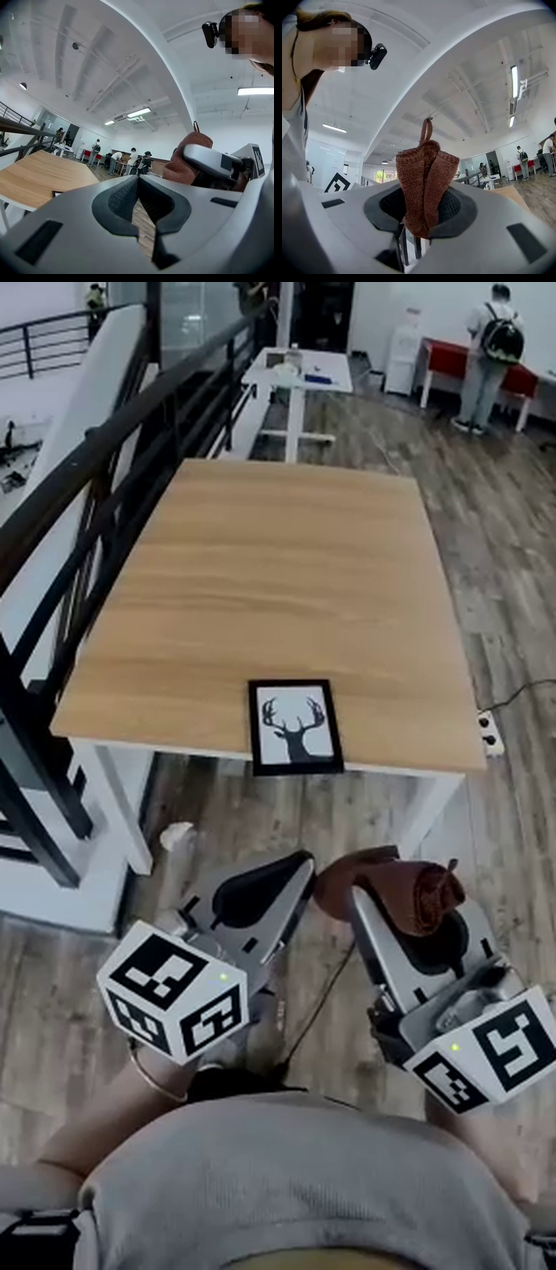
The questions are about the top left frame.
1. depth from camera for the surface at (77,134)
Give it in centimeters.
609.4 cm
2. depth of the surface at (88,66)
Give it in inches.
85.7 in
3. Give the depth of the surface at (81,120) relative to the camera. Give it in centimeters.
536.7 cm
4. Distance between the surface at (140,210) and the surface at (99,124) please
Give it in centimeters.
618.8 cm
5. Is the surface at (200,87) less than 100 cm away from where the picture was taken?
no
